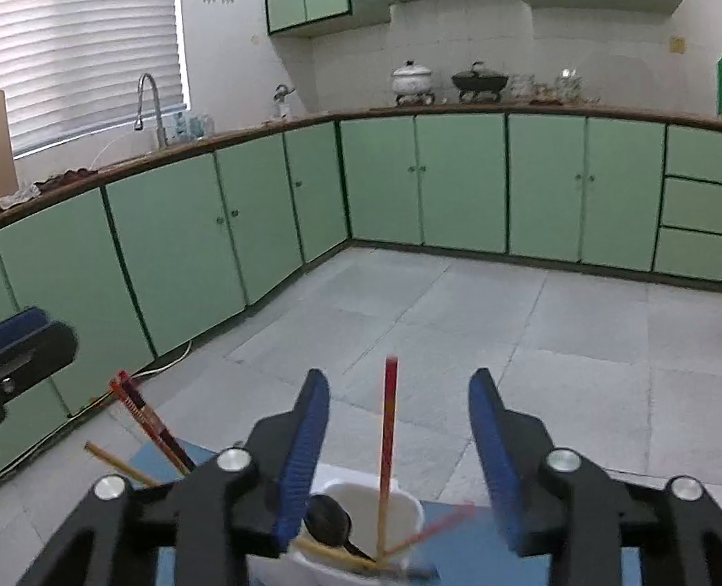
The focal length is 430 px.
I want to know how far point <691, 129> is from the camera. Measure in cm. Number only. 123
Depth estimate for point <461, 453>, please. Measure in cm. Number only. 102
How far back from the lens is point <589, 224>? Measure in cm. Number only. 168
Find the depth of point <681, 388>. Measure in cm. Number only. 103
